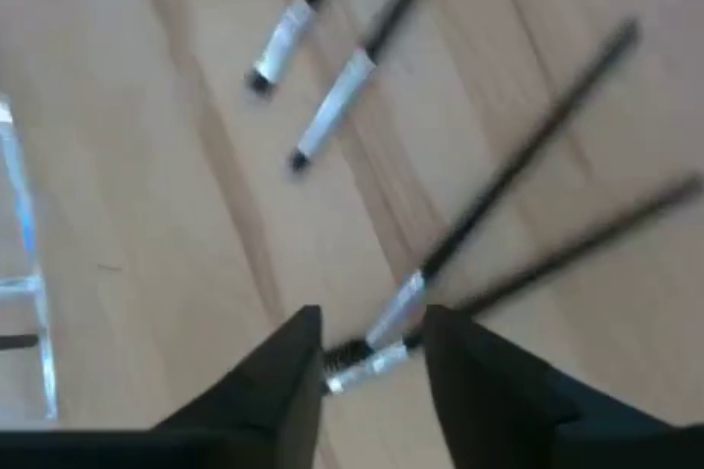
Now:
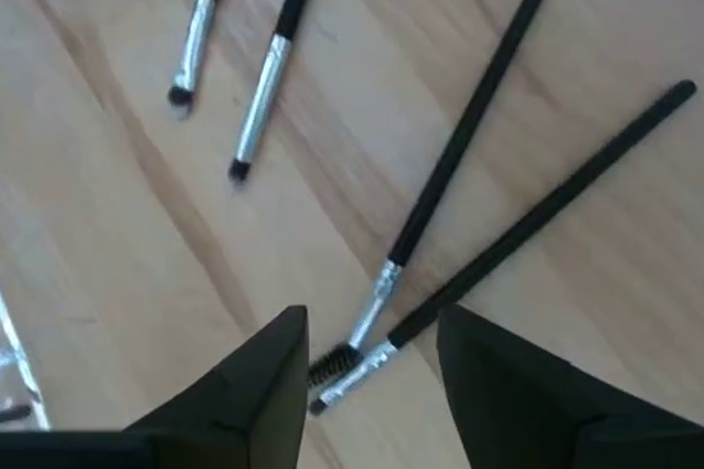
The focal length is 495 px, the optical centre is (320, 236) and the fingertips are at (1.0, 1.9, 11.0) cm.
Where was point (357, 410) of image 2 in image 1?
[358, 402]
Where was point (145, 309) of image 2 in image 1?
[175, 270]
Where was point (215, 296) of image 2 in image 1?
[247, 270]
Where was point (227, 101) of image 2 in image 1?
[300, 98]
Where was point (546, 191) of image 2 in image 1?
[563, 243]
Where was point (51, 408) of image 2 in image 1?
[57, 344]
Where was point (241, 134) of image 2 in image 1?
[306, 130]
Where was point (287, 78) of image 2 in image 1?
[363, 94]
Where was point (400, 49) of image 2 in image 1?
[467, 96]
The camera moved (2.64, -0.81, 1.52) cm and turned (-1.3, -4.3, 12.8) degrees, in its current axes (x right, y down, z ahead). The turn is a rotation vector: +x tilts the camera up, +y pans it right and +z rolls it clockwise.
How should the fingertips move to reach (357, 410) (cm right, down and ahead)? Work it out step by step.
Match in image 1: (358, 402)
Lens distortion: small
Corrected for the turn = (358, 402) rotated by (1.3, 4.3, -12.8) degrees = (430, 375)
Shift in x = 430 - 357 = 73 px
Pixels from centre = 430 - 320 = 110 px
Depth = (focal length * move right - pixels from centre * move ahead) / shift = (495 * 2.64 - 110 * 1.52) / 73 = (1306.8 - 167.2) / 73 = 1139.6 / 73 = 15.6 cm
Right of the camera = (x - centre x) * depth / focal length = (357 - 320) * 15.6 / 495 = 1.2 cm
Down from the camera = (y - centre y) * depth / focal length = (410 - 236) * 15.6 / 495 = 5.5 cm
Offset = (right, down, depth) - fingertips = (1.2, 5.5, 15.6) - (1.0, 1.9, 11.0) = (0.2, 3.6, 4.6) cm
Is that point where the fingertips would close? no
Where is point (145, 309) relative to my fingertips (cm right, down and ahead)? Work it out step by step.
Match in image 1: (175, 270)
Lens distortion: small
Corrected for the turn = (175, 270) rotated by (1.3, 4.3, -12.8) degrees = (224, 285)
Shift in x = 224 - 145 = 79 px
Pixels from centre = 224 - 320 = -96 px
Depth = (focal length * move right - pixels from centre * move ahead) / shift = (495 * 2.64 - (-96) * 1.52) / 79 = (1306.8 - (-145.92)) / 79 = 1452.72 / 79 = 18.4 cm
Right of the camera = (x - centre x) * depth / focal length = (145 - 320) * 18.4 / 495 = -6.5 cm
Down from the camera = (y - centre y) * depth / focal length = (309 - 236) * 18.4 / 495 = 2.7 cm
Offset = (right, down, depth) - fingertips = (-6.5, 2.7, 18.4) - (1.0, 1.9, 11.0) = (-7.5, 0.8, 7.4) cm
Is that point where the fingertips would close? no
